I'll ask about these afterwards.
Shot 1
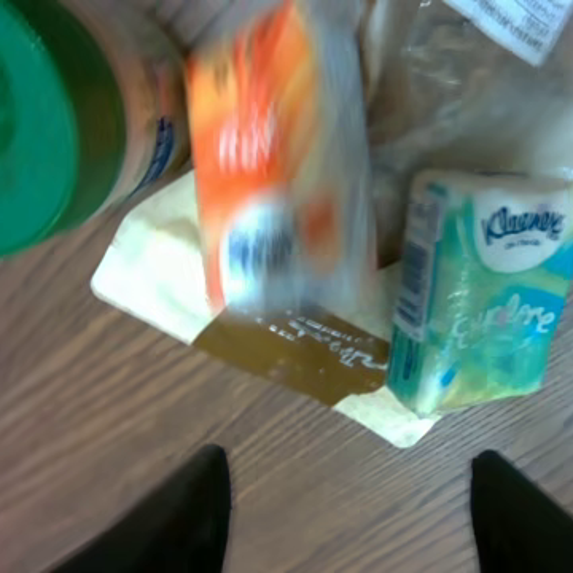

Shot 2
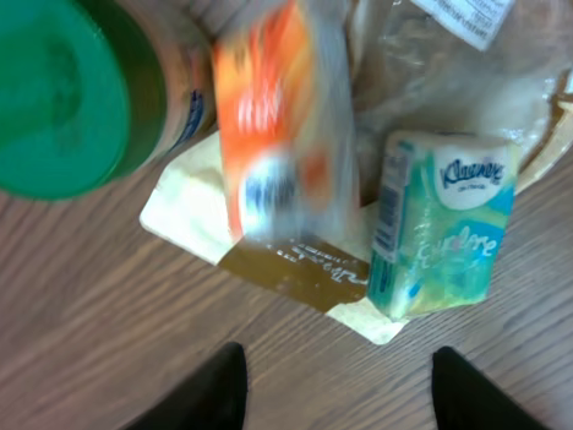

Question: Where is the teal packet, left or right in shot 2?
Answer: right

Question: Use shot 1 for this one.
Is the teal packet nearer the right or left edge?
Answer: right

